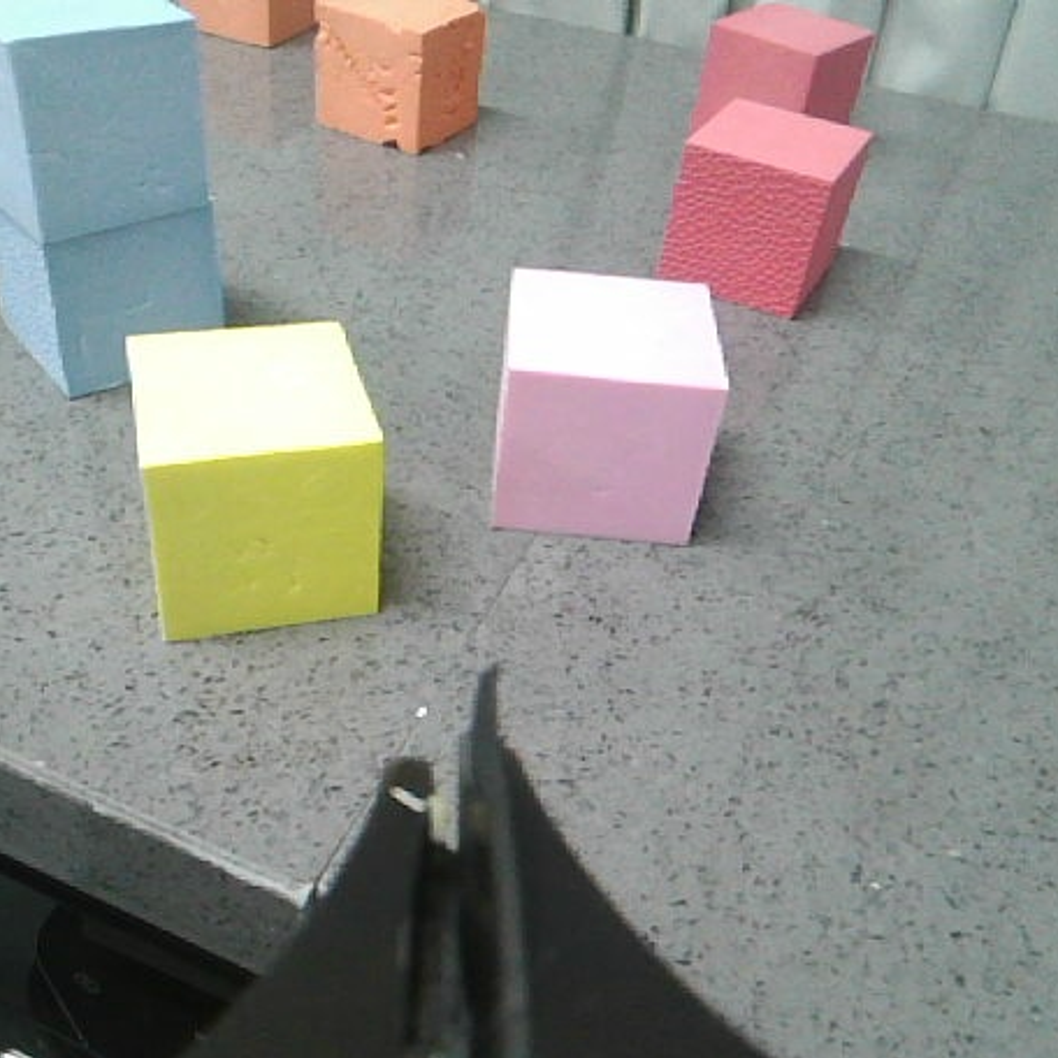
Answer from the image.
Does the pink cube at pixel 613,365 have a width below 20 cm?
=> Yes
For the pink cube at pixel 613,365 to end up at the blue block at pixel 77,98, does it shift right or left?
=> Left
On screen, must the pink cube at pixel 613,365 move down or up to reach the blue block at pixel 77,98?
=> Up
